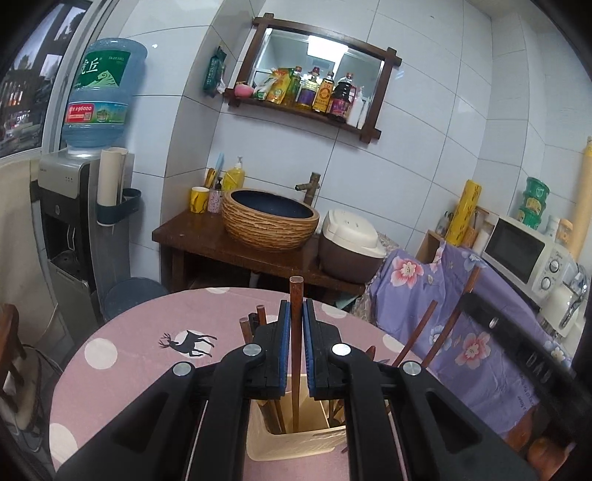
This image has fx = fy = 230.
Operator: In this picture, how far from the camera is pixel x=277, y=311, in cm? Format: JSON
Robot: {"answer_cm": 53.3}
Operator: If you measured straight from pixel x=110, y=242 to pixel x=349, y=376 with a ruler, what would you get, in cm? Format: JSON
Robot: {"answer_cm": 91.2}
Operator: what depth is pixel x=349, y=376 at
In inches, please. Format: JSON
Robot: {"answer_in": 2.6}
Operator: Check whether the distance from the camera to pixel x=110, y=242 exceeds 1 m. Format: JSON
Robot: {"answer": false}
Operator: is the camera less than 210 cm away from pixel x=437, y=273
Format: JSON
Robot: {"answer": true}
